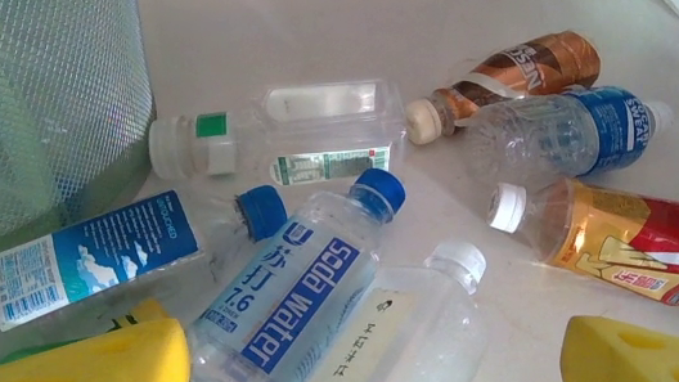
TCP lateral offset to the blue-labelled bottle near (266, 331)	Left by 4.7 centimetres
the white label near (26, 282) separation from fingertips	21.2 centimetres
TCP approach offset of the blue-labelled bottle near (266, 331)	10.2 centimetres
